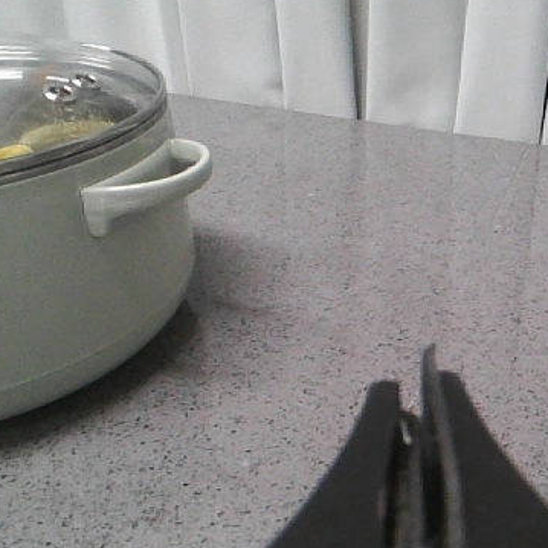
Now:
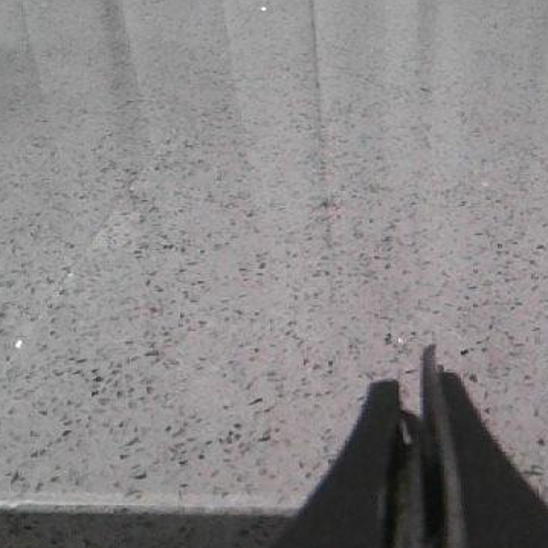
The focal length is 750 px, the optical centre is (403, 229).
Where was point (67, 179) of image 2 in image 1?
[330, 441]
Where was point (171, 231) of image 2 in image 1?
hidden
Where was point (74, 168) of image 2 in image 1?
[335, 427]
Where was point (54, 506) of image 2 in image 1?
out of view
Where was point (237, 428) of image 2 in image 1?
out of view
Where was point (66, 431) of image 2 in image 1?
out of view
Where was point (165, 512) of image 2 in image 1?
out of view
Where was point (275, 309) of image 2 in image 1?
out of view
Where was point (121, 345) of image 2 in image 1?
out of view
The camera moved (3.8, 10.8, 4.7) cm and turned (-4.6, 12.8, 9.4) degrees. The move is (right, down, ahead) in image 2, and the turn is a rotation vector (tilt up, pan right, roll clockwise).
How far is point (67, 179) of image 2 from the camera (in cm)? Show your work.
In image 1: (330, 441)
Lens distortion: small
With the camera's turn undone = (330, 441) rotated by (4.6, -12.8, -9.4) degrees = (191, 408)
Parallax in y = 408 − 179 = 229 px
Pixels from centre = 408 − 229 = 179 px
Depth = (focal length × move down − pixels from centre × move ahead) ÷ parallax = (750 × 10.8 − 179 × 4.7) ÷ 229 = (8100 − 841.3) ÷ 229 = 7258.7 ÷ 229 = 31.7 cm
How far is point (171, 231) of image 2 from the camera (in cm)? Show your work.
In image 1: hidden, so can't triangulate
Depth ≈ 28.7 cm
